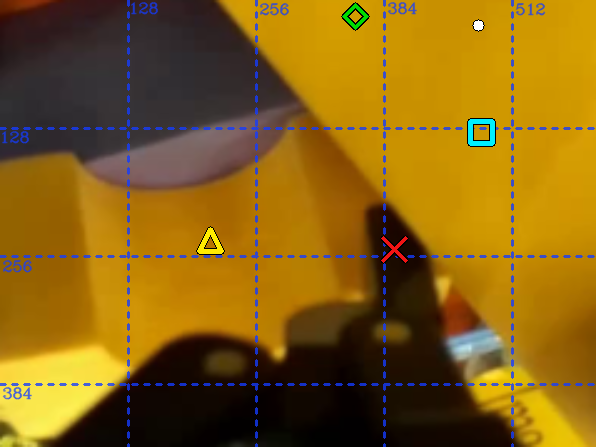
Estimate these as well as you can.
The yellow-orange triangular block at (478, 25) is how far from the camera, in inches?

5.5 in

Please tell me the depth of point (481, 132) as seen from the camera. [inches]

5.6 in

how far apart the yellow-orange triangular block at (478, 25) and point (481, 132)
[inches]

0.5 in

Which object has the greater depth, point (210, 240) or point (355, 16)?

point (210, 240)

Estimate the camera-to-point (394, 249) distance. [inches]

5.9 in

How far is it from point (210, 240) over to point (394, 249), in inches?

1.8 in

